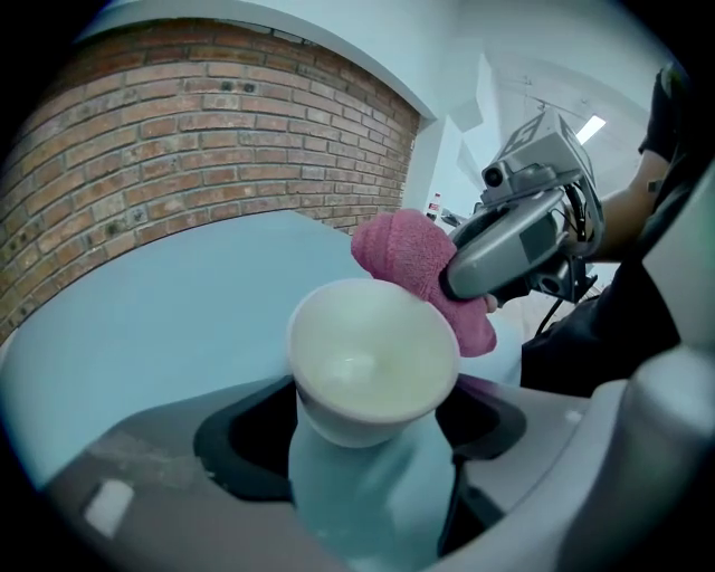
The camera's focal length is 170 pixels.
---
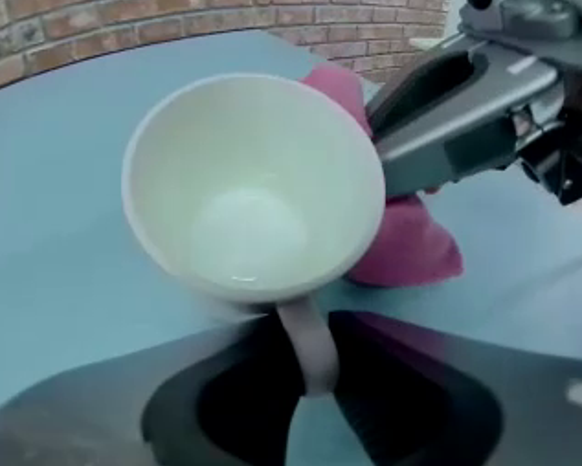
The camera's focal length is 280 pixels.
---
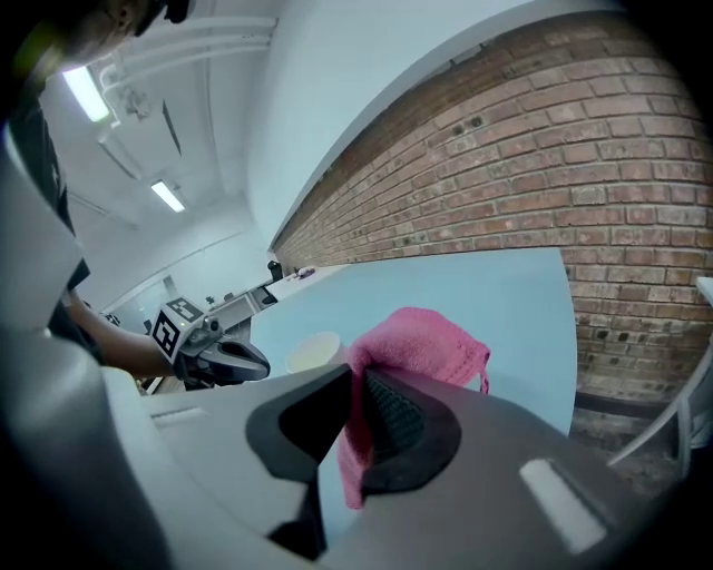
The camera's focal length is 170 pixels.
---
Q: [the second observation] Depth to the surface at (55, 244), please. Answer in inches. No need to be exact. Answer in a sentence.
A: The photo places the surface at (55, 244) at a depth of 7 inches.
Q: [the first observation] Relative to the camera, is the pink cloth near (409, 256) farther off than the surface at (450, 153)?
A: no
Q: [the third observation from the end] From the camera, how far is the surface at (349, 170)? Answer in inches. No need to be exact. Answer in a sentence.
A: From the lens, the surface at (349, 170) is about 27 inches away.
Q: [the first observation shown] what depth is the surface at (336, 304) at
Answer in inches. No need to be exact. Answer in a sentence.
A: The distance between the lens and the surface at (336, 304) is 4 inches.
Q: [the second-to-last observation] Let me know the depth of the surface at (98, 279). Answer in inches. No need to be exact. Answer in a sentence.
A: The distance between the lens and the surface at (98, 279) is 6 inches.
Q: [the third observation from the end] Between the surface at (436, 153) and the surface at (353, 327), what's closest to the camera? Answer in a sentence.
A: When the surface at (436, 153) and the surface at (353, 327) are compared by distance to the camera, the closer is the surface at (353, 327).
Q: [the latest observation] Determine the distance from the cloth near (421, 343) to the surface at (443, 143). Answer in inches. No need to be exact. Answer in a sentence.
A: The surface at (443, 143) lies at a distance from the cloth near (421, 343) of about 26 inches.
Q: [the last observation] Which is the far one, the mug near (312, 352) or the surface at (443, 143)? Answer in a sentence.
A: In terms of distance to the camera, between the mug near (312, 352) and the surface at (443, 143) the larger belongs to the surface at (443, 143).
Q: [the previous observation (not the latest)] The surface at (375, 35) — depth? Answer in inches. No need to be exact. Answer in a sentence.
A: The camera sees the surface at (375, 35) at a depth of 29 inches.
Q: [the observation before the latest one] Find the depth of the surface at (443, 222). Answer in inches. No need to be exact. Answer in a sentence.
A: The distance from the camera to the surface at (443, 222) is 7 inches.
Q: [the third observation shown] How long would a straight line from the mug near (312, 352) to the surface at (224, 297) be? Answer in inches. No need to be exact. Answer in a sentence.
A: The Euclidean distance from the mug near (312, 352) to the surface at (224, 297) measures 169 inches.
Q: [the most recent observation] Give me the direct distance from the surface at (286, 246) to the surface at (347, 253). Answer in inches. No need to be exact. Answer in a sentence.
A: Taking depth into account, the surface at (286, 246) and the surface at (347, 253) are 66 inches apart.
